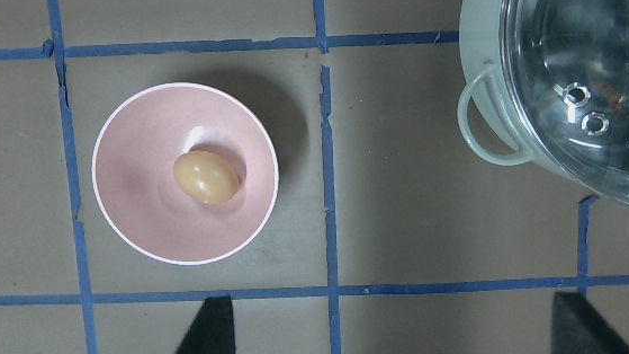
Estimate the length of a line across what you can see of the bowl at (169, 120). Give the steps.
Real span ≈ 14.9 cm
Edges: (92, 173), (278, 173)
Span in the image = 278 - 92 = 186 px
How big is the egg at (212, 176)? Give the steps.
Real span ≈ 5.3 cm
Edges: (174, 176), (236, 176)
Span in the image = 236 - 174 = 62 px
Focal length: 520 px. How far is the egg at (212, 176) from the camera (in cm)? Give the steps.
Depth = focal length × real span / span in the image = 520 × 5.3 / 62 = 44.5 cm
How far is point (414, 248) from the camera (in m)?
0.50
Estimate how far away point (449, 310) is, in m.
0.51
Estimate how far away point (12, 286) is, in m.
0.51
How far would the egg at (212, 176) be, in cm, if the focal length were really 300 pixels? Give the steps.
Depth = focal length × real span / span in the image = 300 × 5.3 / 62 = 25.6 cm
